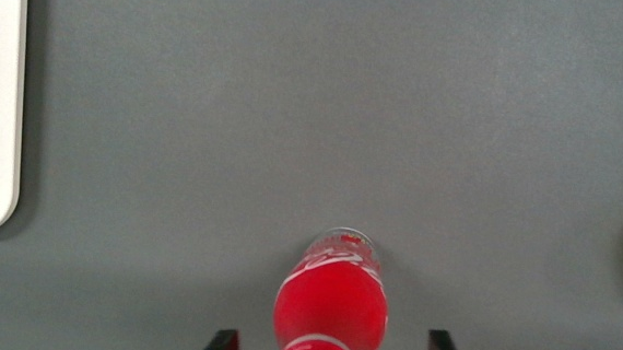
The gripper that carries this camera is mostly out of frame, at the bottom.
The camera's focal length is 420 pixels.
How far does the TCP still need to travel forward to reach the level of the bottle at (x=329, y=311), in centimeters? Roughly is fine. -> 1cm
